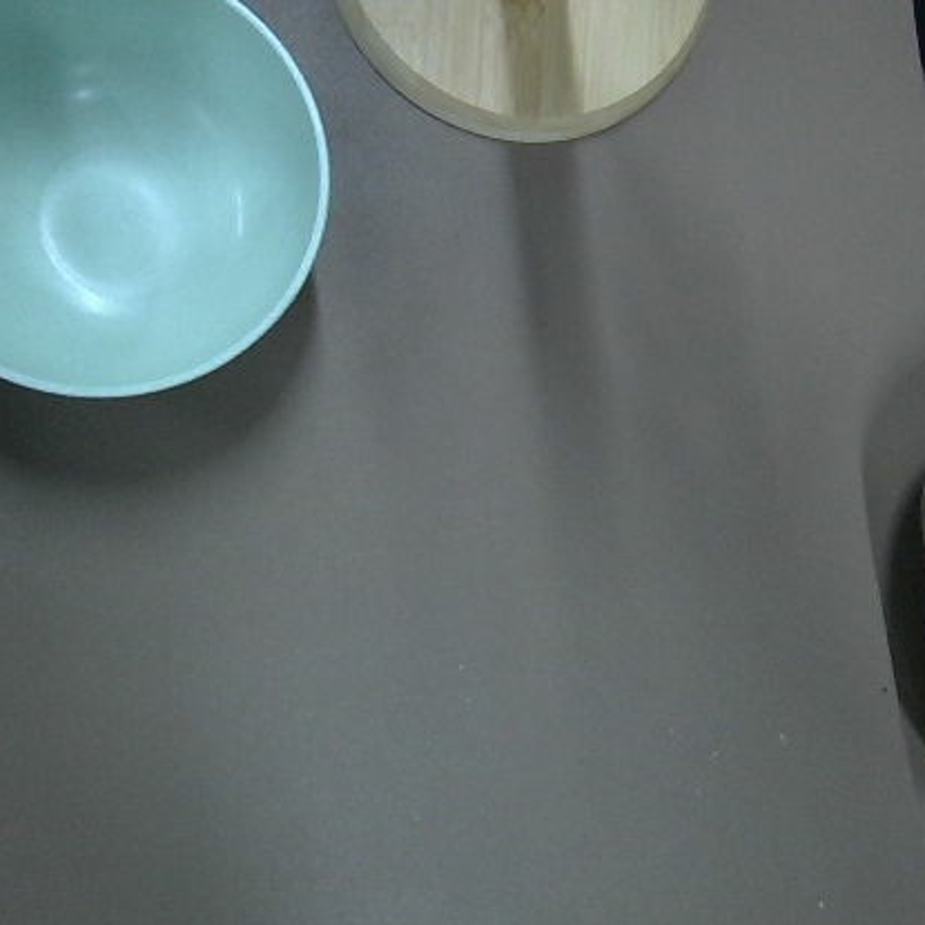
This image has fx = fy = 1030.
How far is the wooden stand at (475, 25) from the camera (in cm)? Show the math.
Real size ≈ 13.1 cm
Edges: (348, 25), (698, 25)
Size in pixels = 698 - 348 = 350 px
Distance = focal length · real size / size in pixels = 1030 · 13.1 / 350 = 38.6 cm
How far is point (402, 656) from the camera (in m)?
0.362
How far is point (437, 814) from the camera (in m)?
0.361
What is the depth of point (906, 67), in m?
0.411
